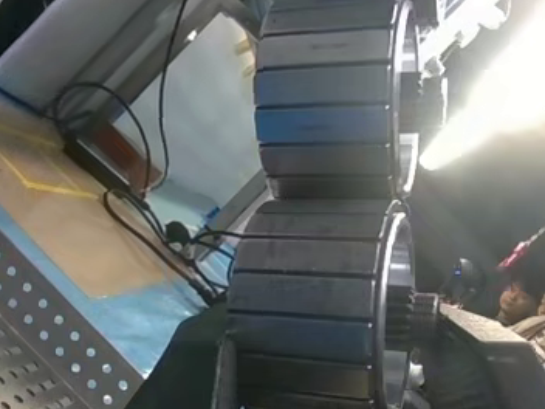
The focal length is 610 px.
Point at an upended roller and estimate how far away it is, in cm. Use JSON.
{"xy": [322, 273], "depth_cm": 8.8}
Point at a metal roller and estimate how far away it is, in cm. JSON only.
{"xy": [336, 58], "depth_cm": 9.5}
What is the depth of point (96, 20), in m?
0.879
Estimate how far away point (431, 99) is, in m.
0.116
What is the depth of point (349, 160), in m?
0.097
